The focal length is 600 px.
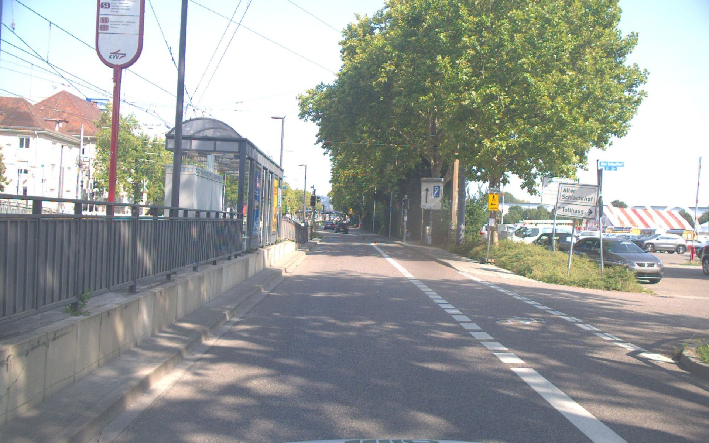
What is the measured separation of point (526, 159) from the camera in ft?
79.0

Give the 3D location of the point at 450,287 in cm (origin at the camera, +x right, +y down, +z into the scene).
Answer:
(204, 150, 1346)

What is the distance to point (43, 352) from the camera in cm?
434

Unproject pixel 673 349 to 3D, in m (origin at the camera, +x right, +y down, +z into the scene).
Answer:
(3.88, 1.55, 7.39)

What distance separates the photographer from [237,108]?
3401cm

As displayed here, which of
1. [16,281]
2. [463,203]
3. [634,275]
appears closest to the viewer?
[16,281]

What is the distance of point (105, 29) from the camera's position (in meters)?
6.77

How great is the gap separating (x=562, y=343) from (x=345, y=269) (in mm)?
10796

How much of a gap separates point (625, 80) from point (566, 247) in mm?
9706

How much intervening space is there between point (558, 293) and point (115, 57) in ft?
33.0

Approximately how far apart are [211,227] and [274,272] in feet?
16.0

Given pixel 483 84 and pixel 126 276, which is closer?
pixel 126 276

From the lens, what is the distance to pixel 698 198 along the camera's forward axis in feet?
107

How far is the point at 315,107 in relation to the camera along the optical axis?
41.2 m

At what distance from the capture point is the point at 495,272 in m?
18.6

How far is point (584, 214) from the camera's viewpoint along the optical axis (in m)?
18.0

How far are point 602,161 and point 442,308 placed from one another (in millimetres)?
10361

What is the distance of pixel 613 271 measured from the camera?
17.3 m

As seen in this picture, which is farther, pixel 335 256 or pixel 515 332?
pixel 335 256

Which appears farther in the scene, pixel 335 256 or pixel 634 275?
pixel 335 256

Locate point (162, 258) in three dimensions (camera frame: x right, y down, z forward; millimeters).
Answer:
(-2546, 505, 7685)

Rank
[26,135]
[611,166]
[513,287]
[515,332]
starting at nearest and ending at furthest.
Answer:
[515,332], [513,287], [611,166], [26,135]

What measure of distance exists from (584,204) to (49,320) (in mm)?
15853
